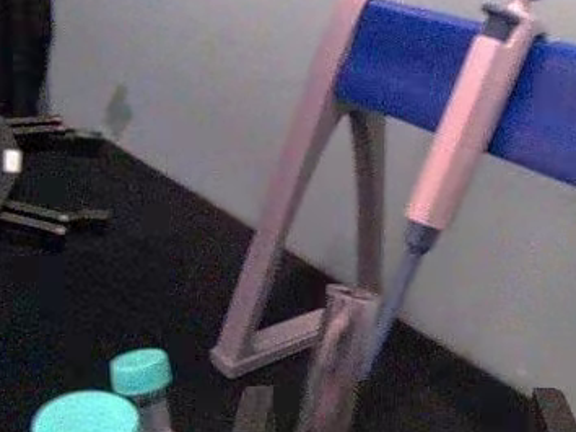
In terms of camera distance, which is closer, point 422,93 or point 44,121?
point 422,93

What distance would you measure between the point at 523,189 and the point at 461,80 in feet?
0.572

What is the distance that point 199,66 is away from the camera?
2.406ft

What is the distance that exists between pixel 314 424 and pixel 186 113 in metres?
0.616

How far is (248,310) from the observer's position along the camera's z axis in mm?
453

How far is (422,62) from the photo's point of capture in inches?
14.62

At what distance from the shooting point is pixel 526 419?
449 millimetres

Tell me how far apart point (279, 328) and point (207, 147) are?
30.6 centimetres

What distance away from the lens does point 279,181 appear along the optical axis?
17.22 inches

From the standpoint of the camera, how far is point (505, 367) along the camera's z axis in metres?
0.496

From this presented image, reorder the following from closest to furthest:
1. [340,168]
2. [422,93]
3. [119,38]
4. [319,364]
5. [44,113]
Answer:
[319,364] < [422,93] < [340,168] < [119,38] < [44,113]

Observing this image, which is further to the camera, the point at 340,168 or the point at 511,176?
the point at 340,168

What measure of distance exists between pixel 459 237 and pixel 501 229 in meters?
0.040

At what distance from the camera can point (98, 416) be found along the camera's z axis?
229 mm

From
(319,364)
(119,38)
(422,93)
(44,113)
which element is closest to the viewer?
(319,364)

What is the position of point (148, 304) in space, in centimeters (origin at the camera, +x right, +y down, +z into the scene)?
(-11.1, 7.1, 54.3)

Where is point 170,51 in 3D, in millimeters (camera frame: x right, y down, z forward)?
(-136, -193, 771)

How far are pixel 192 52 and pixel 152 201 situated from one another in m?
0.173

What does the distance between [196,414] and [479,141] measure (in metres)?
0.252

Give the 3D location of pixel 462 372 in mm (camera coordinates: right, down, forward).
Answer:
(138, 124, 496)

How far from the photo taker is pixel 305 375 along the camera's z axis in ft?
1.559

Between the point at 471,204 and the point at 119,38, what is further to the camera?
the point at 119,38

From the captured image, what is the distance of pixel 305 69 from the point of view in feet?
2.002
